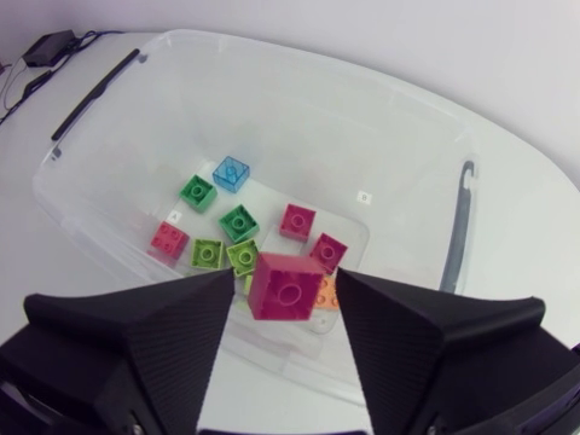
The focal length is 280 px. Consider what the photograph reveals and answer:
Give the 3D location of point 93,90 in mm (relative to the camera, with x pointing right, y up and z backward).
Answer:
(-155, 98, -158)

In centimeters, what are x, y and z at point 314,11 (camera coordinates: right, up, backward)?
(4.3, 35.2, -37.3)

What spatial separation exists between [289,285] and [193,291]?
0.170 feet

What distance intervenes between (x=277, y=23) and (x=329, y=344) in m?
0.521

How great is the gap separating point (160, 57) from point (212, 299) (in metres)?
0.221

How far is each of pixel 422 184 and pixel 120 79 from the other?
267 millimetres

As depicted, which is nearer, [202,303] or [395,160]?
[202,303]

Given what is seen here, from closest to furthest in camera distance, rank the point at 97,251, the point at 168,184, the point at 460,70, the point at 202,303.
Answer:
the point at 202,303 < the point at 97,251 < the point at 168,184 < the point at 460,70

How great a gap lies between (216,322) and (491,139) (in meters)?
0.516

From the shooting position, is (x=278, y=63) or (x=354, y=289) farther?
(x=278, y=63)

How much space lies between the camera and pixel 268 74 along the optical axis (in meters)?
0.197

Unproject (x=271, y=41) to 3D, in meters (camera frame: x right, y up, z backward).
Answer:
(-0.037, 0.346, -0.461)

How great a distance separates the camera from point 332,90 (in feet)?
0.609

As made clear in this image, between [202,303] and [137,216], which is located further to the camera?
[137,216]

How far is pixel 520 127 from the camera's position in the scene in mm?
389

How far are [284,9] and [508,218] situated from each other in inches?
20.18

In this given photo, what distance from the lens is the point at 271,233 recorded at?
0.310m

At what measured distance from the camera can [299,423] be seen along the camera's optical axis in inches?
9.06

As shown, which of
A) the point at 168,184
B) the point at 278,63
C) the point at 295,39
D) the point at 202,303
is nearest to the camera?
the point at 202,303

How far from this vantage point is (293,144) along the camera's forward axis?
0.251 metres

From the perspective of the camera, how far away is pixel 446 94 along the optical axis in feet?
1.385

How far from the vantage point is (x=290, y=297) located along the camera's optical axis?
0.121m

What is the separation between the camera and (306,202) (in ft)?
1.070
